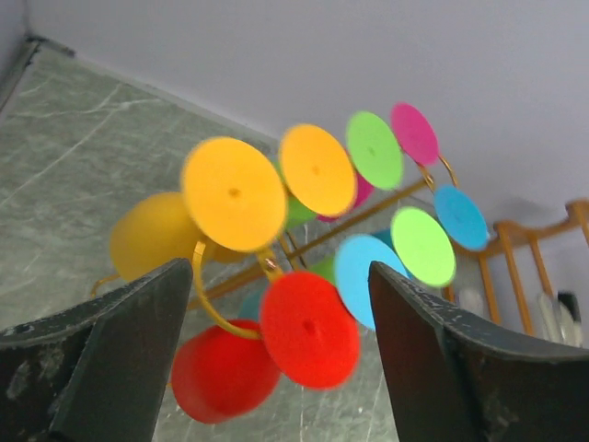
[INFO] depth offset point (359, 261) relative to point (329, 342): 1.7 inches
[INFO] depth offset point (371, 225) relative to point (74, 290): 13.7 inches
[INFO] depth offset point (456, 295) relative to point (219, 398): 21.7 inches
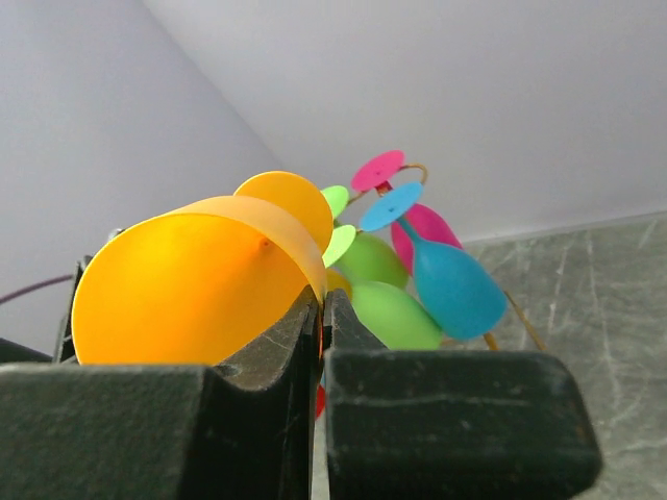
[INFO] depth offset point (138, 47) relative to point (511, 40): 8.5 inches
[INFO] depth offset point (335, 72) relative to point (142, 266): 22.7 inches
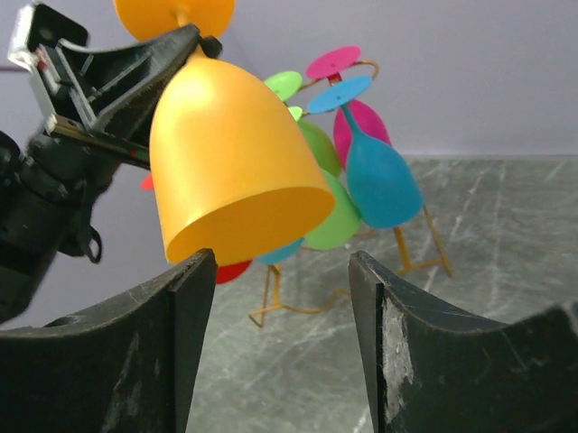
[INFO] depth offset point (501, 124) relative to point (459, 18): 3.6 inches
[INFO] depth offset point (335, 54) relative to point (341, 104): 4.4 inches
